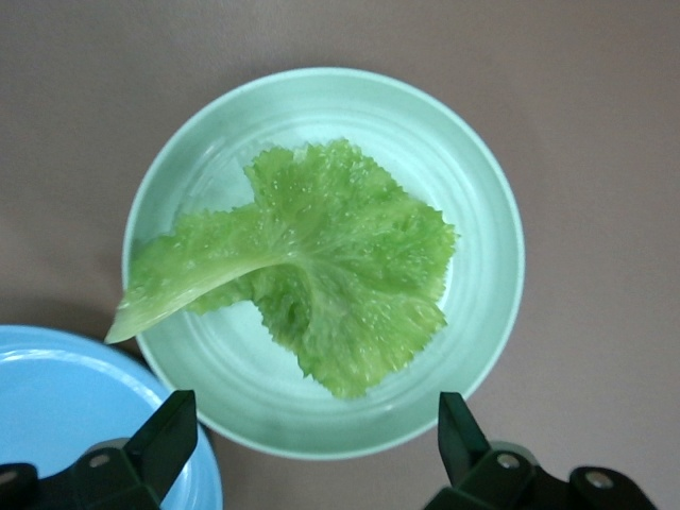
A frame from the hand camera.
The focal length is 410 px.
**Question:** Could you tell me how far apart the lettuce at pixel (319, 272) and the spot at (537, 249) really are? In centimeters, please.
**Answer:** 12.9 cm

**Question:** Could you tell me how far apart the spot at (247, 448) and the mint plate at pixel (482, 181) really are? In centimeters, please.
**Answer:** 20.0 cm

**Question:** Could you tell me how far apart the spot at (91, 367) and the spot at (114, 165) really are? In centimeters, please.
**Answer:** 10.5 cm

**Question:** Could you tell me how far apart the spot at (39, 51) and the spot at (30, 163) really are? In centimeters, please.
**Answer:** 5.3 cm

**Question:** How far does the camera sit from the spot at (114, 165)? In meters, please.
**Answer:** 0.207 m

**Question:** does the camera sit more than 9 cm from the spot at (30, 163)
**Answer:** yep

